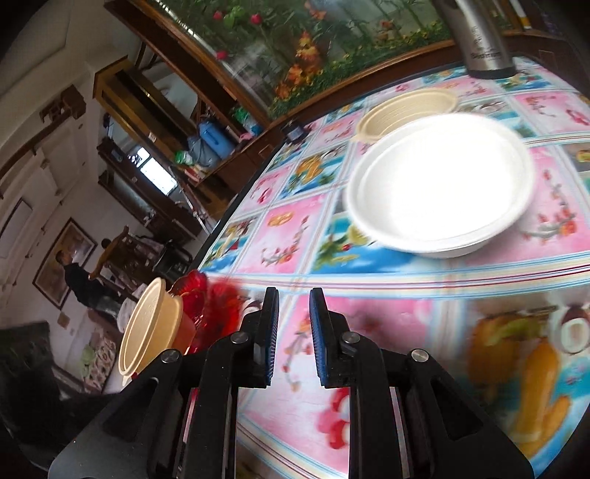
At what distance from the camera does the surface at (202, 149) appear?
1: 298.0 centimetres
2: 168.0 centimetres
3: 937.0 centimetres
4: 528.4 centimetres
2

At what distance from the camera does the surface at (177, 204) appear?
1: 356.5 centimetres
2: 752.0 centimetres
1

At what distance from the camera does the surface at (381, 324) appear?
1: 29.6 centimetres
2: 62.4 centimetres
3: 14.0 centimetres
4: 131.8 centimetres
3

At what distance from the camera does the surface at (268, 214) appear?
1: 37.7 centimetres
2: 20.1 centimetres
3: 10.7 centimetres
1

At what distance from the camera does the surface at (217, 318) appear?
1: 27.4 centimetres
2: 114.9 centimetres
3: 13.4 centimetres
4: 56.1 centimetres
1

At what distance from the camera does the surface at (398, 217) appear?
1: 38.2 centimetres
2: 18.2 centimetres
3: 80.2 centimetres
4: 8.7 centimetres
2

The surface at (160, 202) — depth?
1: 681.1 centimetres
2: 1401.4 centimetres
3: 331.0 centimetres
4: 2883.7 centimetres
3

